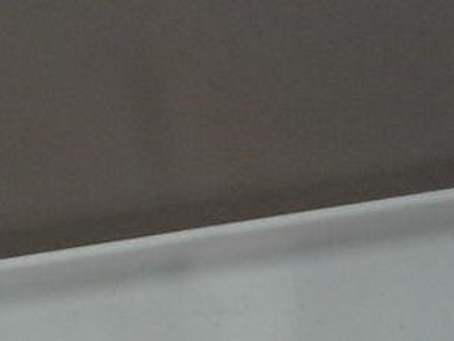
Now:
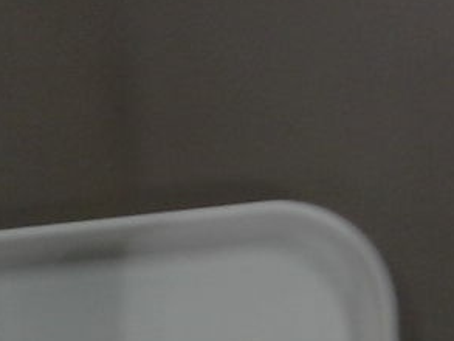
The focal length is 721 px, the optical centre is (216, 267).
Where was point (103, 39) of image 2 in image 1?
[418, 11]
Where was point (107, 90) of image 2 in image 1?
[424, 64]
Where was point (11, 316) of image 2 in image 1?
[336, 301]
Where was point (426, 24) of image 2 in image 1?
out of view
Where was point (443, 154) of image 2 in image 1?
out of view
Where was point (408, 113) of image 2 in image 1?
out of view
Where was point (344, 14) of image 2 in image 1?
out of view
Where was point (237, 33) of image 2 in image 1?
out of view
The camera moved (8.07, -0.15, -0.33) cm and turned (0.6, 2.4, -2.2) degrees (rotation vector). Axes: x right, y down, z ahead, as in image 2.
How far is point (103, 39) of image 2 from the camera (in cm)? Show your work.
Same point in image 1: (418, 11)
Lens distortion: small
Corrected for the turn = (418, 11) rotated by (-0.6, -2.4, 2.2) degrees = (394, 29)
Disparity in x = 394 - 103 = 291 px
Pixels from centre = 394 - 216 = 178 px
Depth = (focal length * move right - pixels from centre * move ahead) / disparity = (721 * 8.07 - 178 * (-0.33)) / 291 = (5818.47 - (-58.74)) / 291 = 5877.21 / 291 = 20.2 cm
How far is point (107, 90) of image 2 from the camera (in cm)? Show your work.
Same point in image 1: (424, 64)
Lens distortion: small
Corrected for the turn = (424, 64) rotated by (-0.6, -2.4, 2.2) degrees = (398, 82)
Disparity in x = 398 - 107 = 291 px
Pixels from centre = 398 - 216 = 182 px
Depth = (focal length * move right - pixels from centre * move ahead) / disparity = (721 * 8.07 - 182 * (-0.33)) / 291 = (5818.47 - (-60.06)) / 291 = 5878.53 / 291 = 20.2 cm
